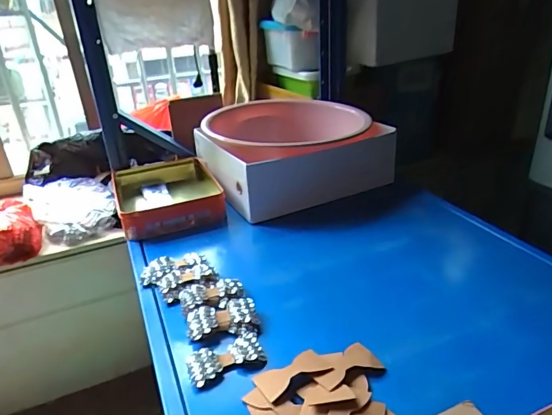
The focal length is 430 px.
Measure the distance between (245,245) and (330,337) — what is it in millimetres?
276

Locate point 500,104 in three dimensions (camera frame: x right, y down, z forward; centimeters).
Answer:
(70.1, -32.1, 132.9)

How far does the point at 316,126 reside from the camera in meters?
1.085

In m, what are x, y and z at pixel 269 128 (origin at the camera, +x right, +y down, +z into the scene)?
(-0.016, -0.205, 1.110)

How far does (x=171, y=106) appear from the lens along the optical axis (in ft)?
3.526

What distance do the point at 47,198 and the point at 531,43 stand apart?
1481 mm

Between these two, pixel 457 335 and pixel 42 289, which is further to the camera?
pixel 42 289

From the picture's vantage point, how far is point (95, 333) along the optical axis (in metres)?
1.268

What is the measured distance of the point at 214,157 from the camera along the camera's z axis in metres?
0.926

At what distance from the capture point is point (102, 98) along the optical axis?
0.959 metres

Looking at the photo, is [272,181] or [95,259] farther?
[95,259]

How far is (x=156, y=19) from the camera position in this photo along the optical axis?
0.911 metres

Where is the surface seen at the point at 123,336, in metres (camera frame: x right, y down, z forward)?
(-0.465, 0.393, 1.302)

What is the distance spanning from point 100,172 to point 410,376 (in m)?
1.202

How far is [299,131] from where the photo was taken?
1105 millimetres

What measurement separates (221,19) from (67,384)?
4.315 feet

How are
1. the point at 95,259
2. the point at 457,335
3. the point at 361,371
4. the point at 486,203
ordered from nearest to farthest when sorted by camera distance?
the point at 361,371 → the point at 457,335 → the point at 95,259 → the point at 486,203

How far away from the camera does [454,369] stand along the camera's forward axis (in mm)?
488

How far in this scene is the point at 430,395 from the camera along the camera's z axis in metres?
0.456

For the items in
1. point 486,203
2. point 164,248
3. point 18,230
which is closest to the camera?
point 164,248

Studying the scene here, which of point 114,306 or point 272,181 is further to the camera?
point 114,306

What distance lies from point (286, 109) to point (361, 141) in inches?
11.72

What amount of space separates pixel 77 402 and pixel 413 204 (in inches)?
44.94
